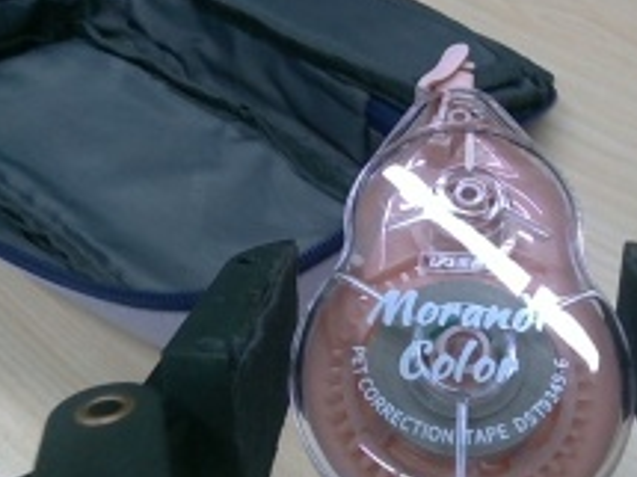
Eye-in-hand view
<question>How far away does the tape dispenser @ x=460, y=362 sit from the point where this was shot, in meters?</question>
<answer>That's 0.079 meters.</answer>
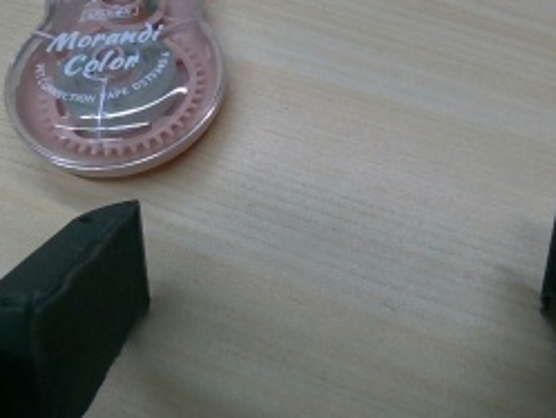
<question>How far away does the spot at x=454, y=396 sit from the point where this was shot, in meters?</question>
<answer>That's 0.093 meters.</answer>
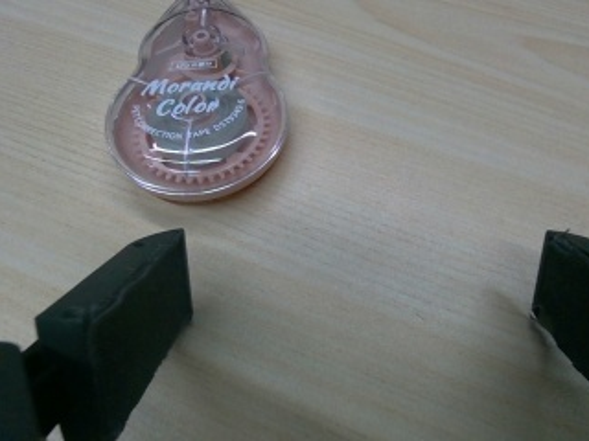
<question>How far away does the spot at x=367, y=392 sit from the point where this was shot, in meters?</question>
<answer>That's 0.092 meters.</answer>
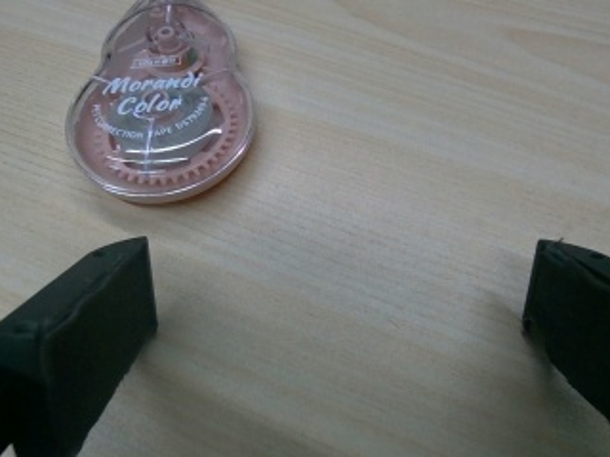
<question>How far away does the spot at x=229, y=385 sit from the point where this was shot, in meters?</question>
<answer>That's 0.093 meters.</answer>
